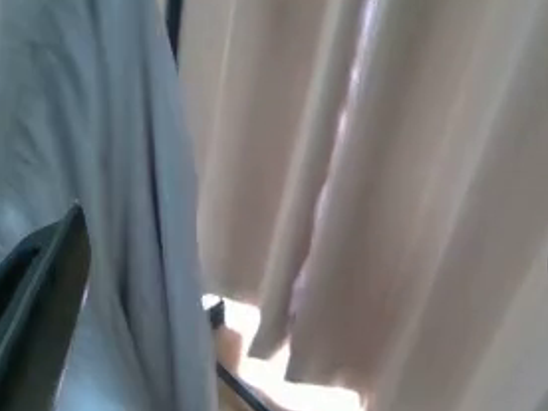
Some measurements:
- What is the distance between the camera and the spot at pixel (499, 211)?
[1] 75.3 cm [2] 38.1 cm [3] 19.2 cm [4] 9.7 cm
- 1
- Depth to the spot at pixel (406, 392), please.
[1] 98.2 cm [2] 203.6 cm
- 1
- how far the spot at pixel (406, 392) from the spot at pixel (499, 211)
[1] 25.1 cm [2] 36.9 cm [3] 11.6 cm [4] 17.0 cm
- 2
